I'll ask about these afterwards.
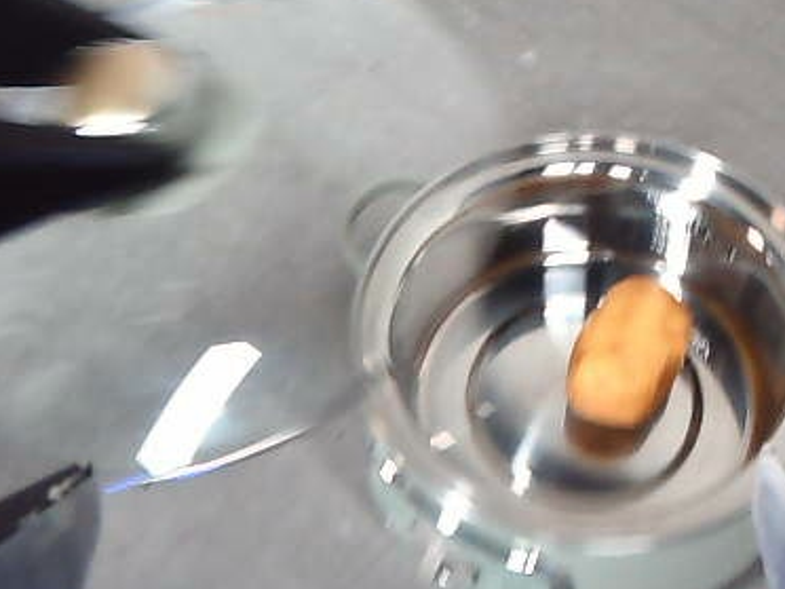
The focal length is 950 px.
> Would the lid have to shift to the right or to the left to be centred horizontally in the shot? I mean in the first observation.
Right.
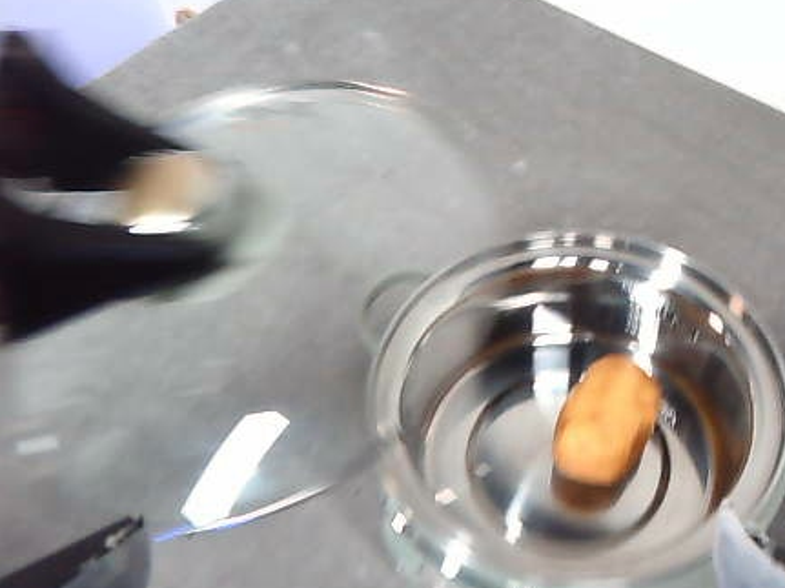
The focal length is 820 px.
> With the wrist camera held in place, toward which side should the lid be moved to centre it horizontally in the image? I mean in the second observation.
Right.
